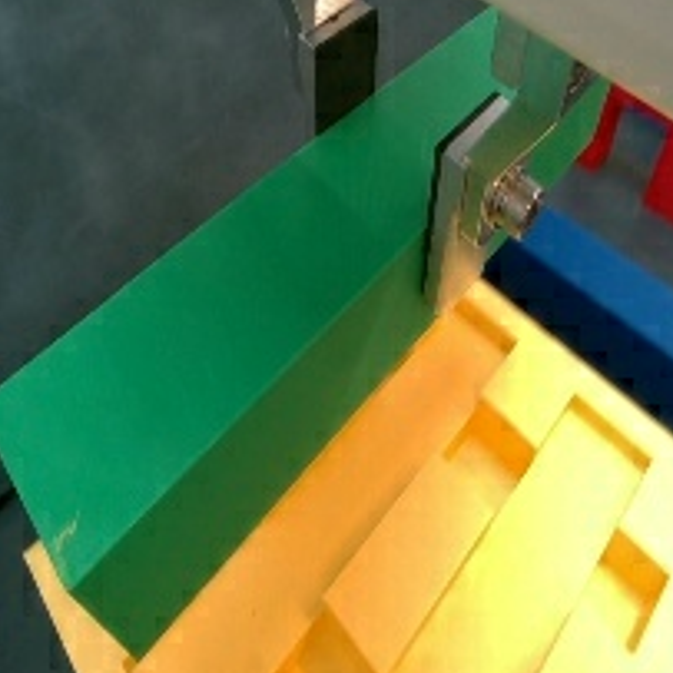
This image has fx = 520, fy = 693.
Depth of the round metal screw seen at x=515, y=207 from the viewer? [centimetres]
10.2 centimetres
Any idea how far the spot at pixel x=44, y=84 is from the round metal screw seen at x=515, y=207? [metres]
0.297 metres
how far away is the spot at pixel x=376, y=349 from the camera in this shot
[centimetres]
12.8 centimetres
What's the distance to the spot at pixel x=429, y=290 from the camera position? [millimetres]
128 millimetres
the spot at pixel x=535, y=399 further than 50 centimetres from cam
no
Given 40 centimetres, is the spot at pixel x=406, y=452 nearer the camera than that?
yes
